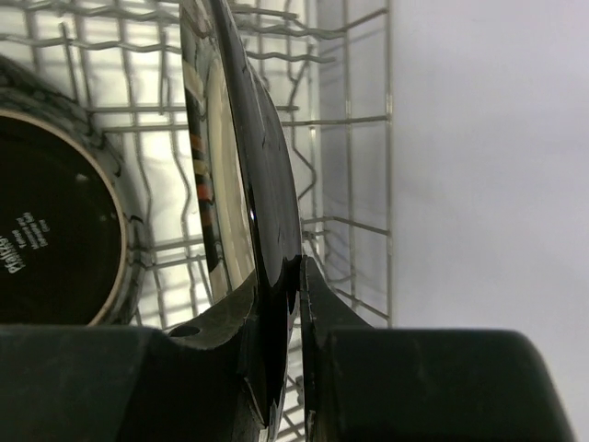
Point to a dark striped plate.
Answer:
(244,157)

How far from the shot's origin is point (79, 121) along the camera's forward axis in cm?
26.1

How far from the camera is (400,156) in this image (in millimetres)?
317

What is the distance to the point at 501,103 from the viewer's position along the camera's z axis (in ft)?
0.80

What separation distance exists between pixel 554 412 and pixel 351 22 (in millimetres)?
362

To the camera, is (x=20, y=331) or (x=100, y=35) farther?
(x=100, y=35)

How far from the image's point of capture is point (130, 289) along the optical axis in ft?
0.86

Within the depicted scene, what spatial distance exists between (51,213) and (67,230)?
0.043 ft

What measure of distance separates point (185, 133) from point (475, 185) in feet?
0.78

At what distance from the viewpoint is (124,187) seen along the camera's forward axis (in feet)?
0.96

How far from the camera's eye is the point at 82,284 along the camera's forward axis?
0.21 metres

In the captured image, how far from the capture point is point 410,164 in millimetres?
311

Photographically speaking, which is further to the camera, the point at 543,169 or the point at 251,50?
the point at 251,50

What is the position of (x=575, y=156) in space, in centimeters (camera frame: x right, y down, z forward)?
(16.4, -3.8, 21.4)

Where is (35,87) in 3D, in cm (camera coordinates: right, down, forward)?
(-17.9, -8.9, 24.0)

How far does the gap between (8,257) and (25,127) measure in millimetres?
71

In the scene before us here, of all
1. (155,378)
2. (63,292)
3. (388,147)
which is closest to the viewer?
(155,378)

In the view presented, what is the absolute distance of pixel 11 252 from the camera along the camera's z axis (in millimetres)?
184
